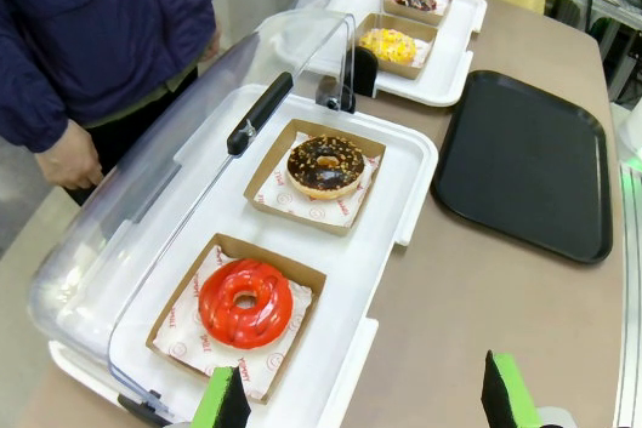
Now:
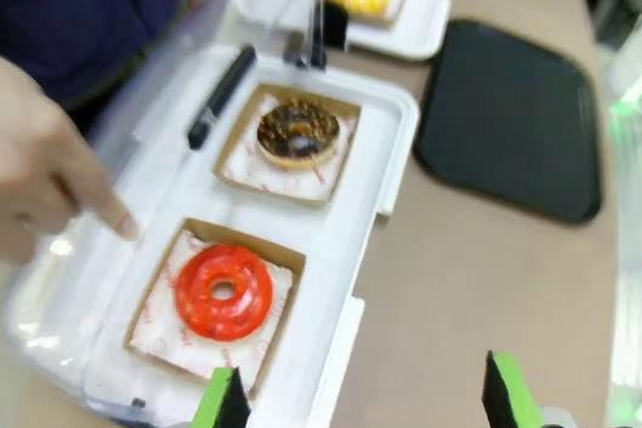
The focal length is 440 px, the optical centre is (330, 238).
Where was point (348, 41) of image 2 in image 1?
[376, 87]
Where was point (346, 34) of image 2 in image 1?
[374, 79]
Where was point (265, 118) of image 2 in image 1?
[295, 149]
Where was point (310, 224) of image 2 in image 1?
[331, 249]
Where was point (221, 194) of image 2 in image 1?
[251, 217]
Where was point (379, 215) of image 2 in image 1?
[397, 245]
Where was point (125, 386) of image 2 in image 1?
[142, 383]
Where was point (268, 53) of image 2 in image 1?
[302, 94]
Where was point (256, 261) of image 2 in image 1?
[279, 277]
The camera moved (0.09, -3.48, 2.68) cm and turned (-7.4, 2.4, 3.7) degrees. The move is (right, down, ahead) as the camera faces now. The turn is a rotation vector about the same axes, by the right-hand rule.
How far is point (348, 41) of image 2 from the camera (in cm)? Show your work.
Same point in image 1: (376, 87)
Lens distortion: too large to triangulate
Depth by eye ~ 57.4 cm
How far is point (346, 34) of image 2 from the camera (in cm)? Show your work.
Same point in image 1: (374, 79)
Lens distortion: too large to triangulate
Depth by eye ~ 56.3 cm
